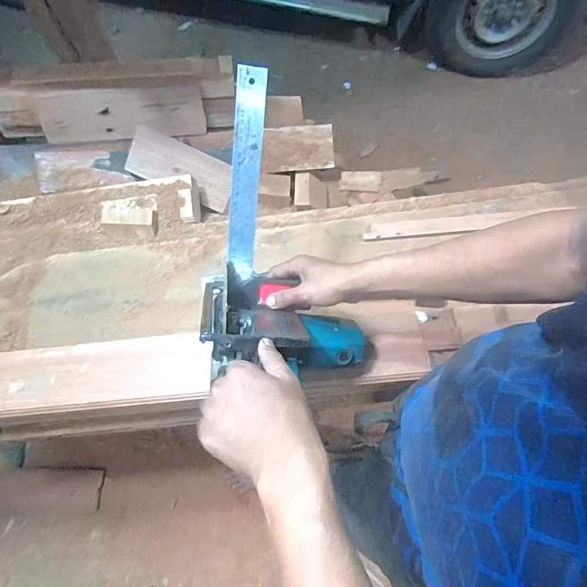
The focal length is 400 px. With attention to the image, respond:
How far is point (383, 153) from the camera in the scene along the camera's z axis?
6.143ft

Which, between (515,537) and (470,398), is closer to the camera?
(515,537)

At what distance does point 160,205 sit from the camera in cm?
88.0

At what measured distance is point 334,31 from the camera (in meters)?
1.971

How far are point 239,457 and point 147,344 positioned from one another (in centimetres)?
41.7

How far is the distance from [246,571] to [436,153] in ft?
5.972

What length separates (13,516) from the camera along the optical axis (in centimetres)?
120.4

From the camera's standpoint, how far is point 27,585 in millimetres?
1160

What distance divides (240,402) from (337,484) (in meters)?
0.394

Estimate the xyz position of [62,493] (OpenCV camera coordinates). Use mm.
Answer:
(-712, 617, 1224)

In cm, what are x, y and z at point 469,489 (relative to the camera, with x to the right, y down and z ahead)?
(11.7, 13.0, 26.5)

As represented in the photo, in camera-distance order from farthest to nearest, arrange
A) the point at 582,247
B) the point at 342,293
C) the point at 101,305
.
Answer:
the point at 101,305, the point at 342,293, the point at 582,247

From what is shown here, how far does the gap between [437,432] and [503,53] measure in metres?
2.181

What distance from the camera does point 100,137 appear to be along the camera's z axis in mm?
994

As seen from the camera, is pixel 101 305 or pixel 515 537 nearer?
pixel 515 537

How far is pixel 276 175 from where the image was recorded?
103.3cm

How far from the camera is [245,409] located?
33.4cm

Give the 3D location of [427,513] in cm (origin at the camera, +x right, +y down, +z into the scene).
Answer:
(10.8, 17.7, 32.1)

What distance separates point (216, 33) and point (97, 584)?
2.596 meters

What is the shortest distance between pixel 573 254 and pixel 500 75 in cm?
205.3

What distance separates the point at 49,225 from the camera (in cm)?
90.1

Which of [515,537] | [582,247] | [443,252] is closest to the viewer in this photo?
[515,537]

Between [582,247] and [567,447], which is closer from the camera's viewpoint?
[567,447]
